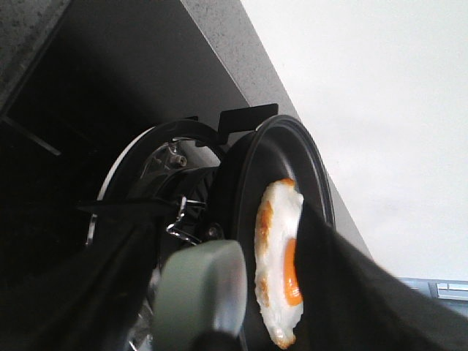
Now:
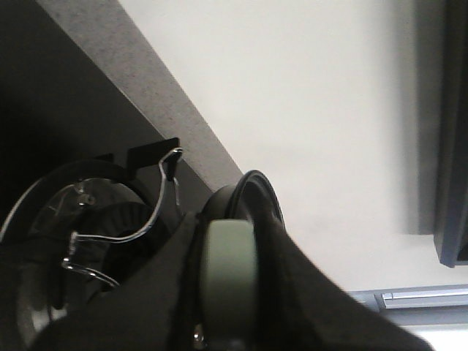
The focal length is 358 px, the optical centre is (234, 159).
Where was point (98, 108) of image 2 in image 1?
[192, 67]
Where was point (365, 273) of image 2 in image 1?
[426, 261]
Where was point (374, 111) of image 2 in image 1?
out of view
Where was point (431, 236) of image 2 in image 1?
out of view
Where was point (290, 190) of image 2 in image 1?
[363, 168]
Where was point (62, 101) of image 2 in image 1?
[162, 57]
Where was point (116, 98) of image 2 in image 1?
[208, 57]
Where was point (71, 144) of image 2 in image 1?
[168, 102]
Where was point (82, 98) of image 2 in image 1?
[179, 55]
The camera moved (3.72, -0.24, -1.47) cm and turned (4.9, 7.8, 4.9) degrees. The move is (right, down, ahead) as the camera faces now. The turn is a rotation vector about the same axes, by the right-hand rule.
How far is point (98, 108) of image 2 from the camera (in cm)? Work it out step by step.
In image 1: (192, 67)
Lens distortion: small
Without the rotation = (192, 67) rotated by (-4.9, -7.8, -4.9) degrees = (136, 103)
Disparity in x = 136 - 98 = 38 px
Pixels from centre = 136 - 234 = -98 px
Depth = (focal length * move right - pixels from centre * move ahead) / disparity = (358 * 3.72 - (-98) * (-1.47)) / 38 = (1331.76 - 144.06) / 38 = 1187.7 / 38 = 31.3 cm
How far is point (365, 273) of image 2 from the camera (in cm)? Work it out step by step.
In image 1: (426, 261)
Lens distortion: small
Without the rotation = (426, 261) rotated by (-4.9, -7.8, -4.9) degrees = (380, 273)
Disparity in x = 380 - 365 = 15 px
Pixels from centre = 380 - 234 = 146 px
Depth = (focal length * move right - pixels from centre * move ahead) / disparity = (358 * 3.72 - 146 * (-1.47)) / 15 = (1331.76 - (-214.62)) / 15 = 1546.38 / 15 = 103.1 cm
